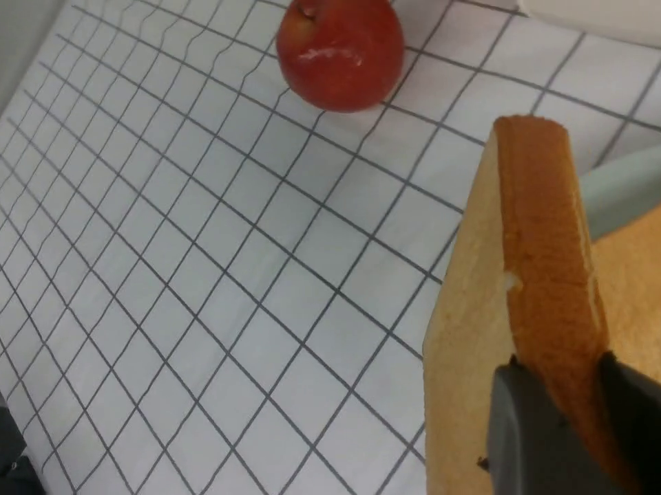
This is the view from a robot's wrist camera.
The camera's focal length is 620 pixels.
- Where along the depth axis is the spot at <522, 82>, counting from the camera, in mm?
- Approx. 357 millimeters.
- what is distance between the spot at <646, 95> and the spot at <80, 95>
Measure in mm.
- Approx. 592 millimeters.
- Let me know the depth of the spot at <646, 95>. Measure in mm.
- Approx. 309 millimeters.
- Based on this photo, what's the distance between the spot at <498, 150> and the spot at <522, 82>, in mm?
- Approx. 231 millimeters.
